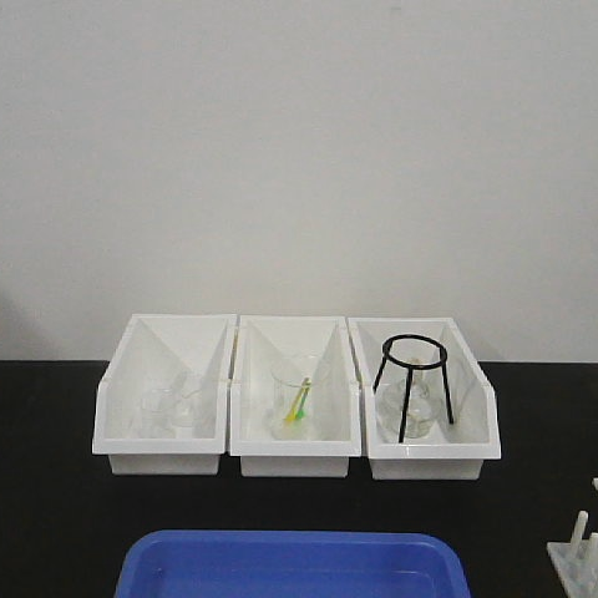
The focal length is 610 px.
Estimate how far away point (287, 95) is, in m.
0.831
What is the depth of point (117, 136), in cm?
85.5
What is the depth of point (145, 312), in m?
0.957
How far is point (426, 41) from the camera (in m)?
0.803
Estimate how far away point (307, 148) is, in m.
0.860
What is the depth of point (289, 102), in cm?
83.5
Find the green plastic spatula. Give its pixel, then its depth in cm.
(300, 414), 82.6 cm
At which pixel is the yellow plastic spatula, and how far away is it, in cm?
(290, 416), 82.8 cm
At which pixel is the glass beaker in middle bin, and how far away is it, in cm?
(298, 410), 81.8 cm
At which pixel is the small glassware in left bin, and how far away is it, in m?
(166, 412), 0.842 m
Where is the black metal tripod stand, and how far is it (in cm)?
(386, 358), 89.9 cm
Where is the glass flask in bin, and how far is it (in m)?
(422, 405), 0.856 m
